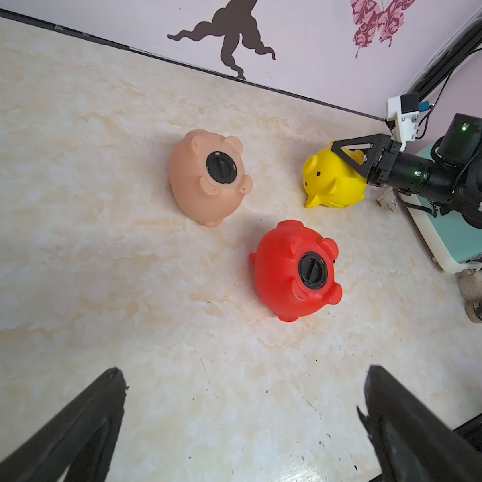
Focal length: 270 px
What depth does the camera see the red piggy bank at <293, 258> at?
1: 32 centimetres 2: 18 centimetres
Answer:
1: 32 centimetres
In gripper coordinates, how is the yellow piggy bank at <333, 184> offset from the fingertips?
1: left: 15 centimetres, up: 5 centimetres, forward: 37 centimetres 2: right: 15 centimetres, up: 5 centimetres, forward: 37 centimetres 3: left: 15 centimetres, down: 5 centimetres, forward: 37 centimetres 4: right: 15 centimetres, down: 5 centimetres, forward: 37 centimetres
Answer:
4: right: 15 centimetres, down: 5 centimetres, forward: 37 centimetres
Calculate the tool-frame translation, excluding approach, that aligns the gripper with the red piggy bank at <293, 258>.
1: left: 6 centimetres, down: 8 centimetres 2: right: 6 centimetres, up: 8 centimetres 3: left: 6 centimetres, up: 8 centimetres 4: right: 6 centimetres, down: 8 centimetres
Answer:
4: right: 6 centimetres, down: 8 centimetres
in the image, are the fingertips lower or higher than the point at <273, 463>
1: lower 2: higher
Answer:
2: higher
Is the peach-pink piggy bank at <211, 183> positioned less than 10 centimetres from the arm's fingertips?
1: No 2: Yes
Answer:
1: No
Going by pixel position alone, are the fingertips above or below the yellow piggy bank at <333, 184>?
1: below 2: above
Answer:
1: below
